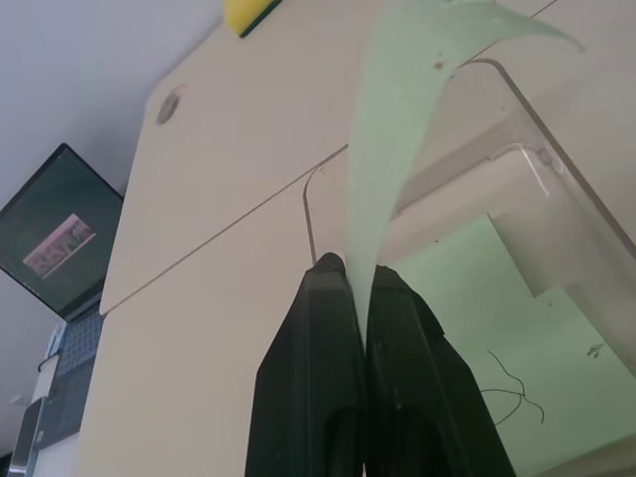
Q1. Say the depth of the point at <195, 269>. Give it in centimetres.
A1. Roughly 38.7 centimetres from the viewpoint.

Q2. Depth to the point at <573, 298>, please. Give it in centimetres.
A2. Roughly 18.0 centimetres.

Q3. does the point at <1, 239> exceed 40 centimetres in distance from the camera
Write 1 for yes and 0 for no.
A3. 1

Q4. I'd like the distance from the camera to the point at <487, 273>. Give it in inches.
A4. 8.1 inches, roughly.

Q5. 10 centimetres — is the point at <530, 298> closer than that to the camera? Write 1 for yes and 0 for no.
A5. 0

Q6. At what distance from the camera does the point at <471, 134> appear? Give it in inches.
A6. About 9.9 inches.

